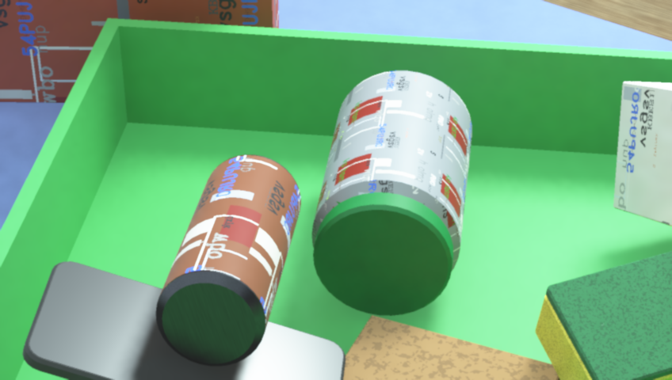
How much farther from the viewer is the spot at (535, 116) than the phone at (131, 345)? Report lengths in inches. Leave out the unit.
9.2
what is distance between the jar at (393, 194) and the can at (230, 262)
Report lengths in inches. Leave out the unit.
4.7
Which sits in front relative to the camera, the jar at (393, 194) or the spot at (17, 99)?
jar at (393, 194)
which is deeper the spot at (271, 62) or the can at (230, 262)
spot at (271, 62)
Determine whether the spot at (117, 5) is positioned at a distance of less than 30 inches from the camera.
No.
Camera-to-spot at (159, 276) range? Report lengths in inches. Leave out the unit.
35.5
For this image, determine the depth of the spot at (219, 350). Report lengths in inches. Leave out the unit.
29.7
